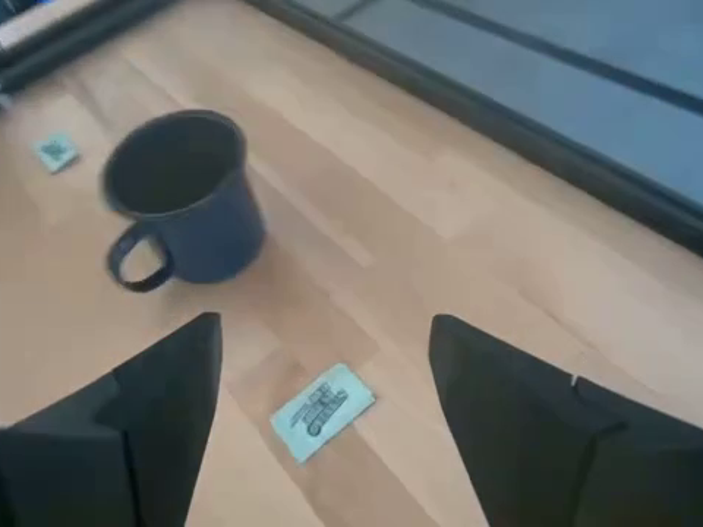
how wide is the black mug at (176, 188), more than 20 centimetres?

No

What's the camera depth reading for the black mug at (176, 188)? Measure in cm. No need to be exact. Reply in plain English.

The distance from the camera to the black mug at (176, 188) is 38 centimetres.

